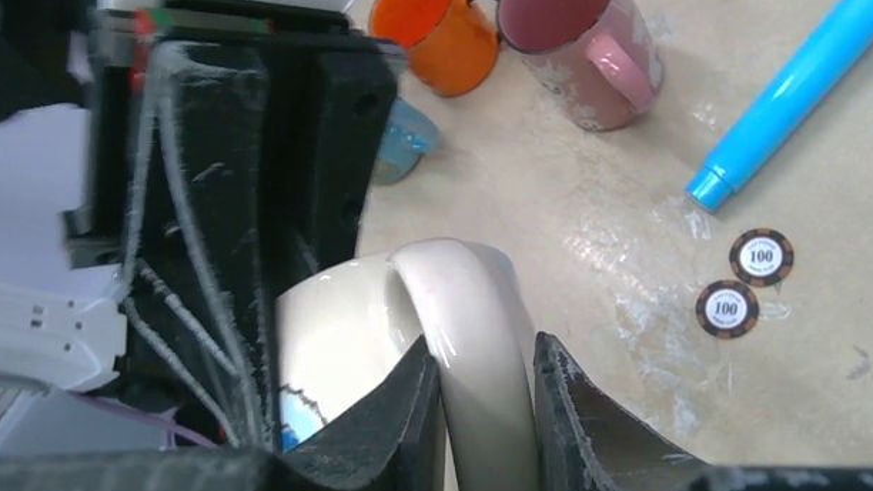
- required lateral move for the blue mug located at x=410, y=136: Left.
- end effector lateral offset to the pink mug located at x=569, y=19: 2 inches to the right.
